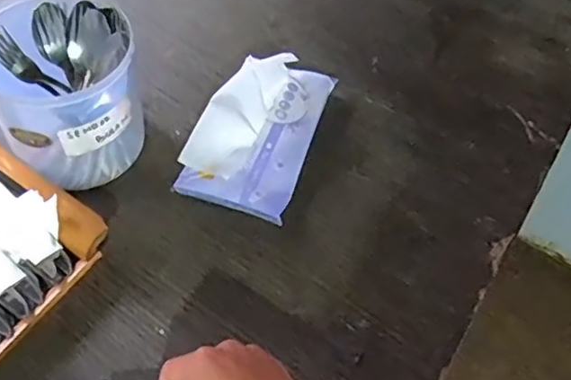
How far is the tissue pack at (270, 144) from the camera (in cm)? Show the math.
Endpoints: (286, 53), (226, 207)
Real size ≈ 16.9 cm
Apparent size = √((286 − 226)² + (207 − 53)²) = 165 px
Focal length ≈ 590 px
Distance from the camera = focal length × real size / apparent size = 590 × 16.9 / 165 = 60.4 cm
